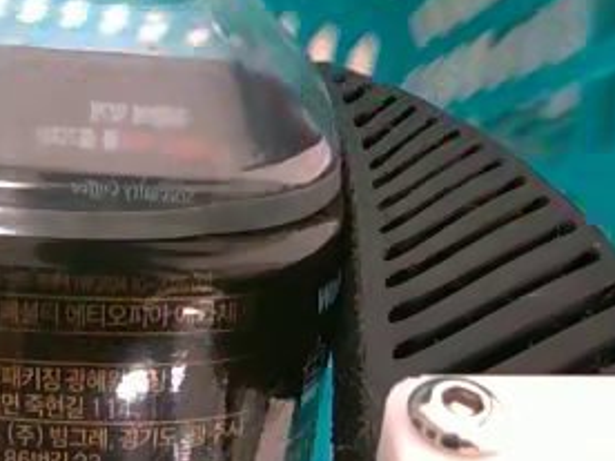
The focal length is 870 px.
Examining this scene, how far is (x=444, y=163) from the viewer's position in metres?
0.108

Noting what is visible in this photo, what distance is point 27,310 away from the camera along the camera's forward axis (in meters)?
0.083

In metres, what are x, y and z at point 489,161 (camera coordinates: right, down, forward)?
(0.021, -0.009, 0.108)

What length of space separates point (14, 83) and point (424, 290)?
4.7 centimetres

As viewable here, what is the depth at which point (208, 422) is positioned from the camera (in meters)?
0.094

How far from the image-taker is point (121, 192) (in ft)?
0.275

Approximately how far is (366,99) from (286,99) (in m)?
0.024

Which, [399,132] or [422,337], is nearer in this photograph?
[422,337]

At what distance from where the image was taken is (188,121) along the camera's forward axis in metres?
0.089

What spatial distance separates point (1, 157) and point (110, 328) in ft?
0.066

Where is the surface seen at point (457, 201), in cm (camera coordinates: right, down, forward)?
(1.7, -0.4, 10.2)

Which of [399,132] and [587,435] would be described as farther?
[399,132]

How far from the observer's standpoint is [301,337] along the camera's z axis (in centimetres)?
10.0

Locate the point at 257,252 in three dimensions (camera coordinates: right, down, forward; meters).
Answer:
(-0.005, 0.002, 0.090)

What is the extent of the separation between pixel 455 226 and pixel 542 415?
0.095 feet

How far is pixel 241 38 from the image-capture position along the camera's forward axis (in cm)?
9.8

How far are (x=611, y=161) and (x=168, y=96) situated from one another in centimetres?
14.9

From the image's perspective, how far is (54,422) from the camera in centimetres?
8.8

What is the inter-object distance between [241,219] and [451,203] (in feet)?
0.085

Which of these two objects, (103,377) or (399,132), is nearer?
(103,377)

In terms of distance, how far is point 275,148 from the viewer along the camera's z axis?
0.094 metres
